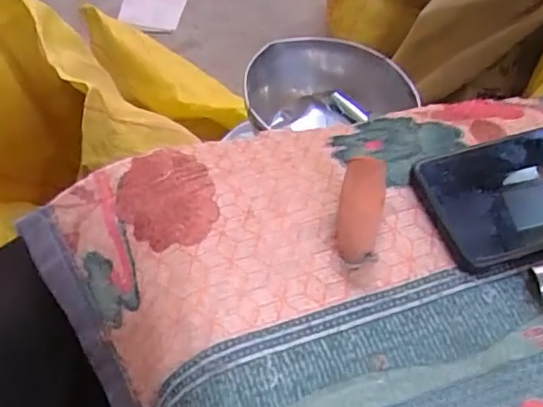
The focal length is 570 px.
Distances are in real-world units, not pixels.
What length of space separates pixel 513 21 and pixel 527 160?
480 millimetres

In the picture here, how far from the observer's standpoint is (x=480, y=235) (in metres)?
0.316

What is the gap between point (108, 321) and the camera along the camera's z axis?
0.334m

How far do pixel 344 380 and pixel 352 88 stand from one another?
28.7 cm

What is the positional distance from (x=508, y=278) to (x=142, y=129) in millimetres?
402

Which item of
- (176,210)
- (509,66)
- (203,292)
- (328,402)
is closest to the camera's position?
(328,402)

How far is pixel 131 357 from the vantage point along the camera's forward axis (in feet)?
1.068

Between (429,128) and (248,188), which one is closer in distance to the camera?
(248,188)

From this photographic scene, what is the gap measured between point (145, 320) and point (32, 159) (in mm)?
491

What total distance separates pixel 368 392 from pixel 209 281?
0.099 metres

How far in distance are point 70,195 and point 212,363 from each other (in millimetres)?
161

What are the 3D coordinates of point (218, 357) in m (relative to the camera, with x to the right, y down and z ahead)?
(-0.026, 0.076, 0.279)

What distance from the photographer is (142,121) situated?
0.593 meters

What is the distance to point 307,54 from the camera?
0.475 meters

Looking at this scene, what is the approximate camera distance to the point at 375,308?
298mm

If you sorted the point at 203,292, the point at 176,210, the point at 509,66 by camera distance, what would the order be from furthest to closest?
the point at 509,66 > the point at 176,210 > the point at 203,292

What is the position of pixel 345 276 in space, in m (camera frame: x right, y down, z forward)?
(0.040, 0.040, 0.309)

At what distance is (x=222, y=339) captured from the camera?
0.284m

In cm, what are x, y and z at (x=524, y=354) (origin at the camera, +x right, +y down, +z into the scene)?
(12.7, 7.6, 28.6)

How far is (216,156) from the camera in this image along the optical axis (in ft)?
1.226

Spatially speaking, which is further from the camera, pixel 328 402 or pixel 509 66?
pixel 509 66

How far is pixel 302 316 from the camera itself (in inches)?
11.56
